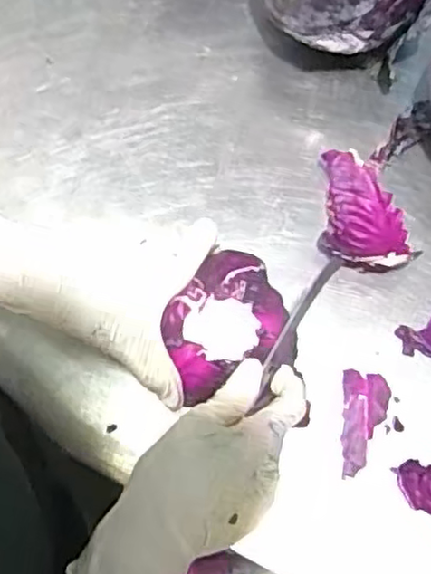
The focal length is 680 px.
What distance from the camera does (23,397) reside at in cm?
50.7

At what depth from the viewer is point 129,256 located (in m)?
0.388

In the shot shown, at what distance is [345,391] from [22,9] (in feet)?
1.441

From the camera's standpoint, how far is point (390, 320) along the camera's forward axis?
520 mm

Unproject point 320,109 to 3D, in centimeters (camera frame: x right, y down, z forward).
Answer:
(9.0, -15.2, 57.8)

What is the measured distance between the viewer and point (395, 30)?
528 millimetres

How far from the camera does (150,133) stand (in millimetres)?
574

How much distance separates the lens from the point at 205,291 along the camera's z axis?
1.348 ft

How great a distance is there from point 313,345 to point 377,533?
0.139 metres

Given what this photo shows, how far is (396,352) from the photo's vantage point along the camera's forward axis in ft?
1.678

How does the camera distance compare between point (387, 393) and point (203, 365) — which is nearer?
point (203, 365)

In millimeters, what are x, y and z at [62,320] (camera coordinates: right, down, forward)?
(-83, 18, 371)

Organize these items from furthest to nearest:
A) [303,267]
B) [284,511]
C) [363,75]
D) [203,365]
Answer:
1. [363,75]
2. [303,267]
3. [284,511]
4. [203,365]

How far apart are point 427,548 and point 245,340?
0.201m

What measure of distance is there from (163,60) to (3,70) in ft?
0.459

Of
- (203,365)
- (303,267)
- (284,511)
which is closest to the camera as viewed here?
(203,365)

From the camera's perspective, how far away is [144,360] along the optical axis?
1.306 feet

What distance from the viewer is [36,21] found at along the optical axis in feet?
1.991

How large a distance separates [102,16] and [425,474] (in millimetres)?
472

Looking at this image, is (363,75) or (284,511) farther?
(363,75)

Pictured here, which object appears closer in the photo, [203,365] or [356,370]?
[203,365]

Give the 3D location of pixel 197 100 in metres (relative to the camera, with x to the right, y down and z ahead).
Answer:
(-0.015, -0.160, 0.581)

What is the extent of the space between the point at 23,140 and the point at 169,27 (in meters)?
0.167
